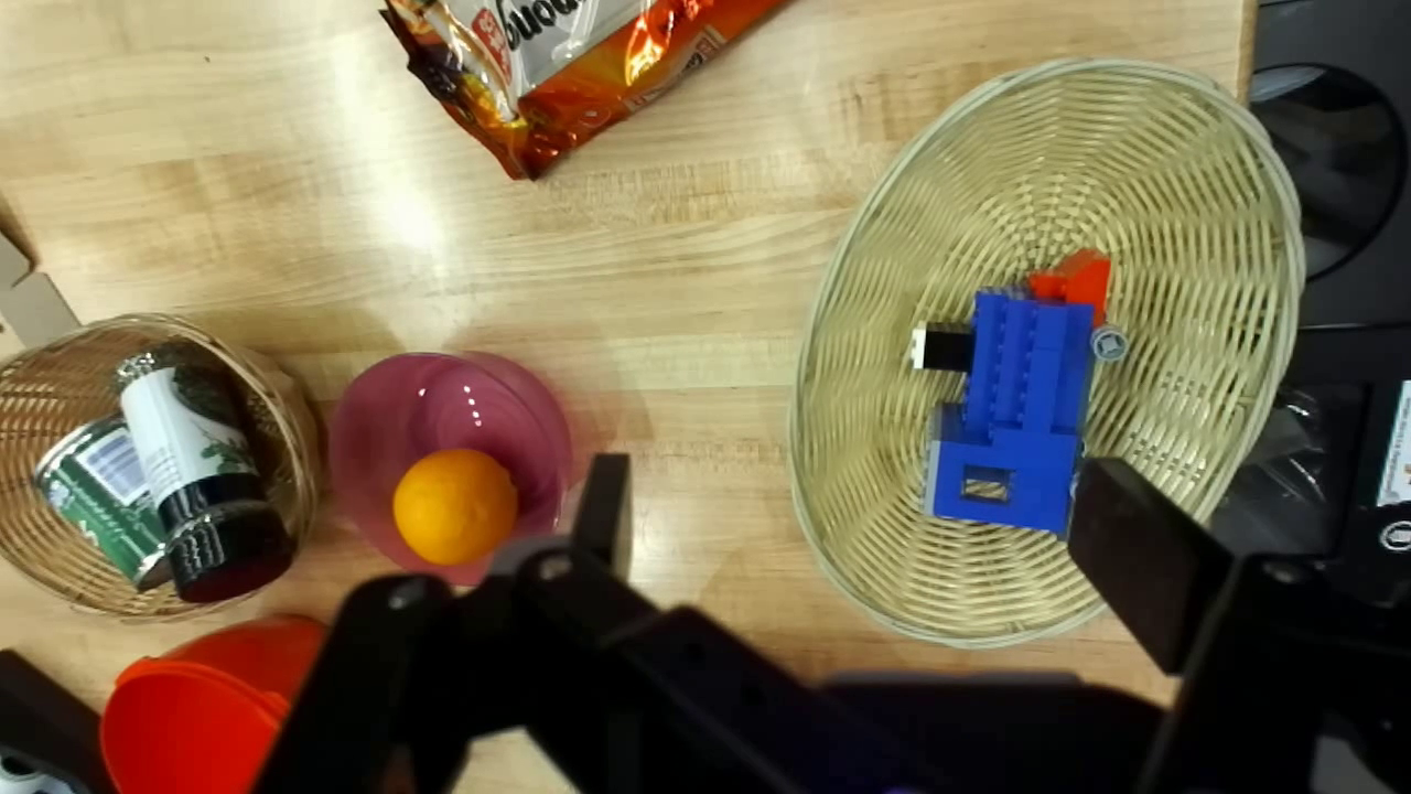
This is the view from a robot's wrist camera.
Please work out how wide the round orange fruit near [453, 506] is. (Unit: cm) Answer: 5.7
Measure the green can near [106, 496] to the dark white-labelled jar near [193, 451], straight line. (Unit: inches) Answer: 2.3
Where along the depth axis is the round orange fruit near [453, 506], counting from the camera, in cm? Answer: 36.2
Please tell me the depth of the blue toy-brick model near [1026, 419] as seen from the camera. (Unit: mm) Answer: 293
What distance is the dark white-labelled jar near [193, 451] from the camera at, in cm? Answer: 37.8
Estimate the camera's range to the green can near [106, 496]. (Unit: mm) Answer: 393
